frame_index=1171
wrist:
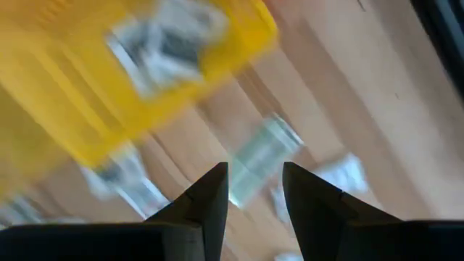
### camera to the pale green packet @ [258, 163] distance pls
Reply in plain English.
Its depth is about 21.1 cm.

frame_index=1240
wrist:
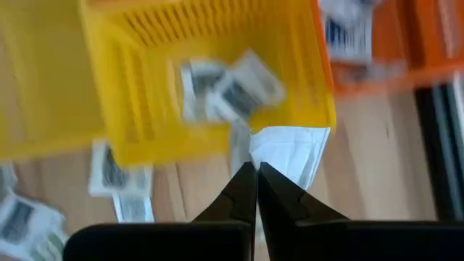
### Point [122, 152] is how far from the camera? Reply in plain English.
Its depth is about 16.2 cm.

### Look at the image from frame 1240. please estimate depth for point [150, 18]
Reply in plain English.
It's about 17.6 cm away.

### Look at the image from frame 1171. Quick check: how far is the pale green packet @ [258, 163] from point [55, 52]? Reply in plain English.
Around 18.6 cm.

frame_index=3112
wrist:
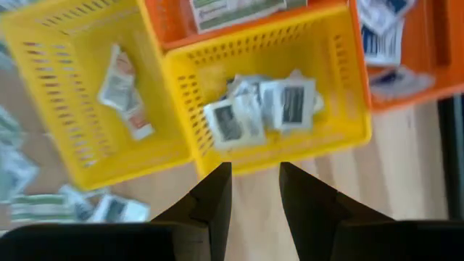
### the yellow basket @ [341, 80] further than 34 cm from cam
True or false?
false

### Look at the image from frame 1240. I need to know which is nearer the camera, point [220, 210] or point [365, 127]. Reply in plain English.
Point [220, 210] is the nearer one.

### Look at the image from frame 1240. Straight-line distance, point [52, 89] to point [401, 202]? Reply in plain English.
Approximately 33.5 cm.

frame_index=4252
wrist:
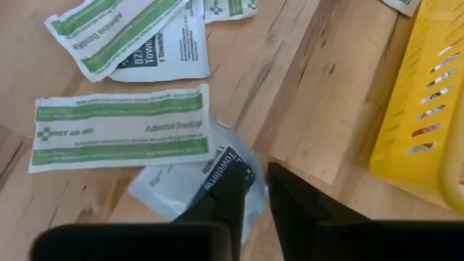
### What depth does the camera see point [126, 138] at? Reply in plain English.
Estimated at 10.9 cm.

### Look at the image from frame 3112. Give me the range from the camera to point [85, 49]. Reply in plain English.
Somewhere near 23.2 cm.

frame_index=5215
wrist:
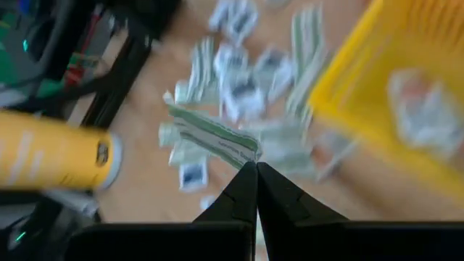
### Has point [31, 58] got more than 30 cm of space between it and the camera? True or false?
true

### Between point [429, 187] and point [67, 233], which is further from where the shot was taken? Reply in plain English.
Point [67, 233] lies farther out.

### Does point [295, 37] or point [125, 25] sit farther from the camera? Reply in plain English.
Point [125, 25] is the more distant one.

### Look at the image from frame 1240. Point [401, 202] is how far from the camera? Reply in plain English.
Depth: 21.7 cm.

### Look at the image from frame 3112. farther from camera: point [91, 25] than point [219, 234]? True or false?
true

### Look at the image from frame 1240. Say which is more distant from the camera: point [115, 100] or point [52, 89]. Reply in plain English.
Point [52, 89], it's more distant.

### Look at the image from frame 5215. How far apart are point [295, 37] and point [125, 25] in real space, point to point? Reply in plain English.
About 32.7 cm apart.

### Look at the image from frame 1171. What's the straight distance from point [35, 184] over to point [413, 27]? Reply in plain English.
Approximately 35.7 cm.

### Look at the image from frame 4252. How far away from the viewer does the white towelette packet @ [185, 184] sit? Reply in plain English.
10.9 cm from the camera.

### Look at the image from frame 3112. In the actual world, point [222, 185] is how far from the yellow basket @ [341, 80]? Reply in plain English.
~17.5 cm

